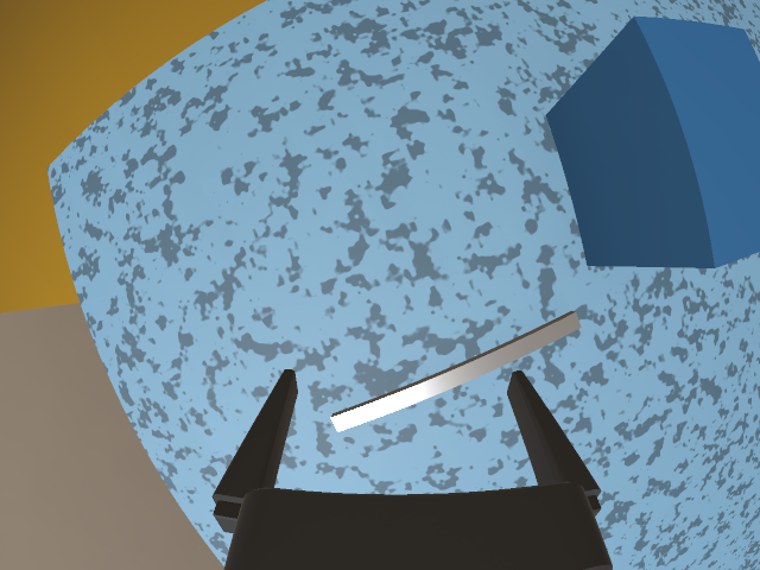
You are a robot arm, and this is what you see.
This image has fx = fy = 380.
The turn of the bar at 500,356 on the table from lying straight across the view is 24 degrees.
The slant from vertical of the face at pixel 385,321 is 90 degrees.
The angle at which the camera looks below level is 85 degrees.
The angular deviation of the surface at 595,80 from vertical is 0 degrees.
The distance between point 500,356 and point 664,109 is 0.122 m.
